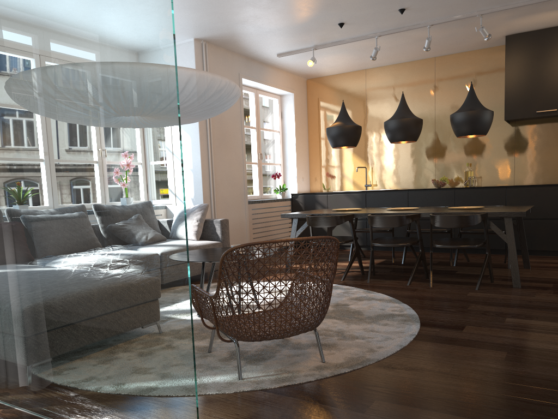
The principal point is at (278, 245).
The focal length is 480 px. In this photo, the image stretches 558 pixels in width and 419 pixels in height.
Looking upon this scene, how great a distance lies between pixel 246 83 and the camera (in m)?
6.91

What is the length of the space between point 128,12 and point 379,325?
8.06 feet

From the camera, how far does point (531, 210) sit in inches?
186

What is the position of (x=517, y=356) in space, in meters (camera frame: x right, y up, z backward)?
(1.30, -0.60, -2.62)

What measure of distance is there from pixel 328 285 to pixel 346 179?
5536mm

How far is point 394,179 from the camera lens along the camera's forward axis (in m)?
7.58

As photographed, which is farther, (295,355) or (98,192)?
(295,355)

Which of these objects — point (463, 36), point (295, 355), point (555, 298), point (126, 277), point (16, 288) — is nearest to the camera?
point (126, 277)

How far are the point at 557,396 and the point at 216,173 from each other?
4.81 metres

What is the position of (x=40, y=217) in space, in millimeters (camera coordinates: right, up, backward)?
(-969, 115, -1954)

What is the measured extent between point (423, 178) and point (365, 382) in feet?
18.2

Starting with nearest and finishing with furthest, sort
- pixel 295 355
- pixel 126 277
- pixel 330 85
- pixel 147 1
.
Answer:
pixel 147 1 → pixel 126 277 → pixel 295 355 → pixel 330 85

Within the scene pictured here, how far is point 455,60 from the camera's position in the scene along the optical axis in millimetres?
6913

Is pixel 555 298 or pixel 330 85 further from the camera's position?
pixel 330 85

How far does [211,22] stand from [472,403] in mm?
4710

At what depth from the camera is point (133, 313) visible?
1729 millimetres

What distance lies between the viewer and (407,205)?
681 centimetres

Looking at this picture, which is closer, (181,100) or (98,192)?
(98,192)

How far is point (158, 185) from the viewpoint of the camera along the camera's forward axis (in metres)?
1.59

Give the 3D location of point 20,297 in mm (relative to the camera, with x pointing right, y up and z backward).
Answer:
(-1123, -225, -2097)

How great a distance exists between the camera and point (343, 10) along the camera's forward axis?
504 centimetres

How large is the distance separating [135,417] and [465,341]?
6.53 ft

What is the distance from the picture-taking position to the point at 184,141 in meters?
6.02
